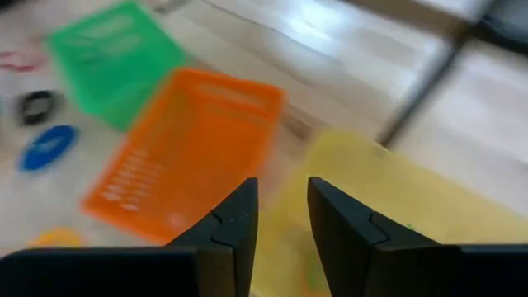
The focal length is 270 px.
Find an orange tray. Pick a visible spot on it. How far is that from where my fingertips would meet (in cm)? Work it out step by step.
Where the fingertips would meet: pixel (290, 193), depth ≈ 10.9 cm
Orange tray: pixel (195, 148), depth ≈ 27.7 cm
Ahead = object depth - fingertip depth = 27.7 - 10.9 = 16.8 cm
Right of the fingertips ≈ -8.1 cm
Down from the fingertips ≈ -1.7 cm
Total distance = sqrt(ahead^2 + right^2 + down^2) = sqrt(16.8^2 + (-8.1)^2 + (-1.7)^2) = 18.7 cm
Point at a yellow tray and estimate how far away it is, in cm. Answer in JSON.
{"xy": [457, 218], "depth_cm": 22.4}
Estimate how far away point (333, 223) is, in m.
0.079
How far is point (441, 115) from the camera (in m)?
0.277
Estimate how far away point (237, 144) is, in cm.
27.5
